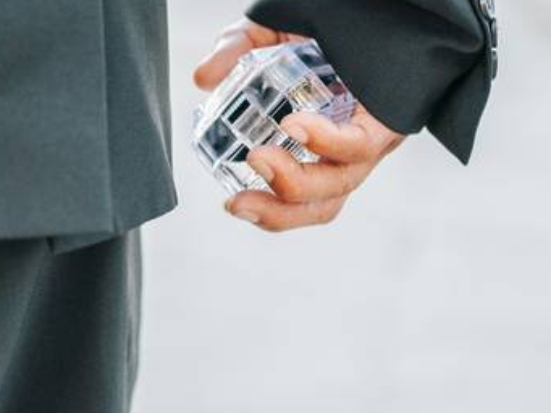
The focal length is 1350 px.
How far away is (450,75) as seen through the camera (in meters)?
1.14

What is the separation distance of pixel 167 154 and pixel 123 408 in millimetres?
245

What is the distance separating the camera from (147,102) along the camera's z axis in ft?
3.40

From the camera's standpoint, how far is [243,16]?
52.2 inches

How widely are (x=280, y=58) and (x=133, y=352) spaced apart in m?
0.30

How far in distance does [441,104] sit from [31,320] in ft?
1.29

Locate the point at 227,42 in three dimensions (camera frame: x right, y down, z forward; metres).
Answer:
(-0.05, -0.16, 1.34)

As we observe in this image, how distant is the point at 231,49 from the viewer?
4.35ft

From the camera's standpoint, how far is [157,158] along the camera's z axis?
104 cm

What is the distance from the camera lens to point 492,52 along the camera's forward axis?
115 cm

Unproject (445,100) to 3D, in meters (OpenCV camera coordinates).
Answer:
(0.15, -0.09, 1.18)

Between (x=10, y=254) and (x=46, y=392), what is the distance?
0.19 m

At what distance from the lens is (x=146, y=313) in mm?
3431

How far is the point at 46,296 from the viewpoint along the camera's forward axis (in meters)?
1.13

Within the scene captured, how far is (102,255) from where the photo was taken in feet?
3.71

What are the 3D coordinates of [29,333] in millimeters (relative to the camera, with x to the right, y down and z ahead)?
(-201, 103, 1133)
